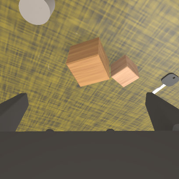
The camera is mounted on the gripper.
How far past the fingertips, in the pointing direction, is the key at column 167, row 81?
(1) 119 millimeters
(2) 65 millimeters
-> 1
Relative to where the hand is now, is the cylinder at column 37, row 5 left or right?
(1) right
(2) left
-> 2
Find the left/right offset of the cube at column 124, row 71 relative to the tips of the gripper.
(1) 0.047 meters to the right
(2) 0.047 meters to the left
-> 1
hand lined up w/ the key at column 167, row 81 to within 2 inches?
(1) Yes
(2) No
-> 2
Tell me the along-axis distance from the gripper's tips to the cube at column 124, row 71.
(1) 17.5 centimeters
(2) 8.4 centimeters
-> 2
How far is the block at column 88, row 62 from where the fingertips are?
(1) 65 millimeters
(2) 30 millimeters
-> 1
